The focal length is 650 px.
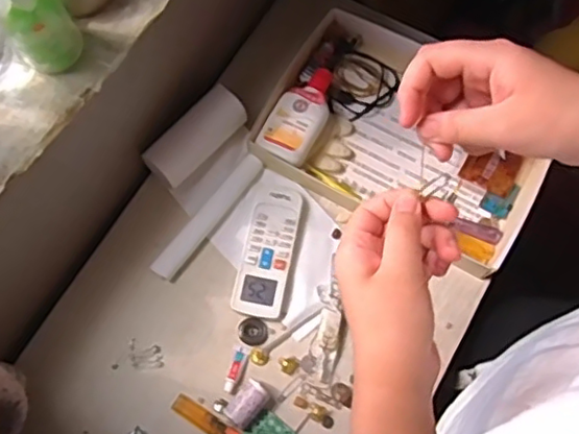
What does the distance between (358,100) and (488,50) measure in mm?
428

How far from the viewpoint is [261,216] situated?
0.716 m

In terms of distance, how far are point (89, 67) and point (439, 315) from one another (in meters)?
0.440

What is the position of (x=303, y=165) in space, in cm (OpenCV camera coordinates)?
(1.5, -5.9, 73.6)

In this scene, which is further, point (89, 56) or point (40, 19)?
point (89, 56)

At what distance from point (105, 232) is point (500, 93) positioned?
475 mm

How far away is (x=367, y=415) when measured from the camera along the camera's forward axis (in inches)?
13.84

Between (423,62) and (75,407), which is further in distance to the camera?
(75,407)

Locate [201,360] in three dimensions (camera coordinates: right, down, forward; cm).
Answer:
(-9.3, 15.2, 68.1)

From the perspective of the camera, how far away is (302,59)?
774 mm

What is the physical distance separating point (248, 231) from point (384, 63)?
278 mm

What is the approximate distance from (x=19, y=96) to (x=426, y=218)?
38.3 centimetres

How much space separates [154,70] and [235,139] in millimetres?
126

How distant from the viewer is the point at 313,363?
68.1 centimetres

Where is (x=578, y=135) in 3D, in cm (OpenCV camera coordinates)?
(15.4, -4.4, 35.4)

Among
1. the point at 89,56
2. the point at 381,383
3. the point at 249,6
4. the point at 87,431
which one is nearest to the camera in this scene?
the point at 381,383

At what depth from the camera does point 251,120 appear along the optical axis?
767mm

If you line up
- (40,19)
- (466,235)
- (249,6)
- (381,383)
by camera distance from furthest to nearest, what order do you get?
1. (249,6)
2. (466,235)
3. (40,19)
4. (381,383)

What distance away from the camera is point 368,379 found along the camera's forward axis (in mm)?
357

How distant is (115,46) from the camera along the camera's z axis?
58.9 cm

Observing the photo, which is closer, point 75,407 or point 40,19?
point 40,19

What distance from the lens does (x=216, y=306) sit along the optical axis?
0.702 m

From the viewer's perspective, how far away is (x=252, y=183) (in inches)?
29.45
